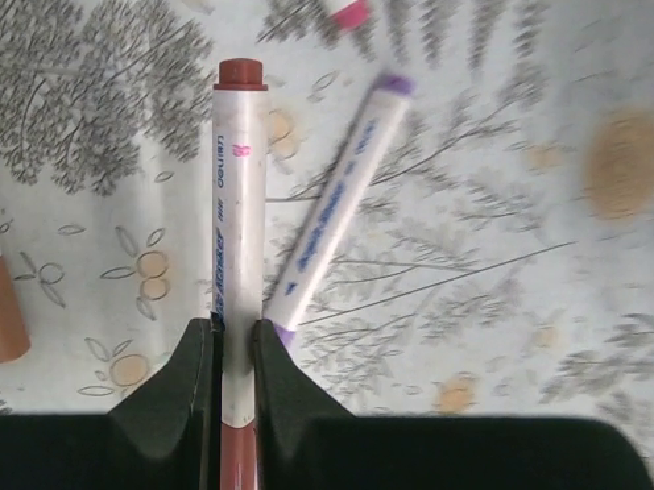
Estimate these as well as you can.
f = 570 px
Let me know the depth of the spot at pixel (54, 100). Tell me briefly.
In this image, the depth of the spot at pixel (54, 100) is roughly 6.2in.

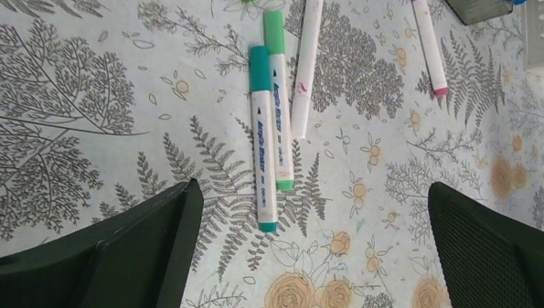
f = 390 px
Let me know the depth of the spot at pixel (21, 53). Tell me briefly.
In this image, the depth of the spot at pixel (21, 53) is roughly 8.1in.

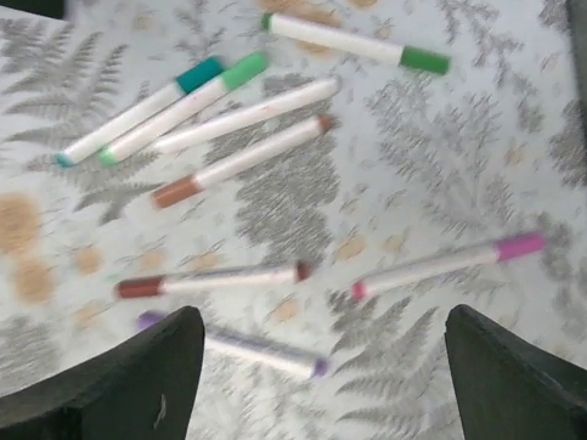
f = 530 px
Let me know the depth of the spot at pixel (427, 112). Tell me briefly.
In this image, the depth of the spot at pixel (427, 112) is roughly 13.4in.

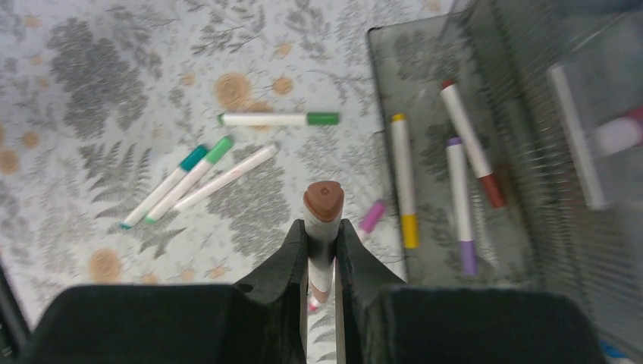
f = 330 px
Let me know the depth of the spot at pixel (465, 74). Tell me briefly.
In this image, the depth of the spot at pixel (465, 74) is roughly 12.2in.

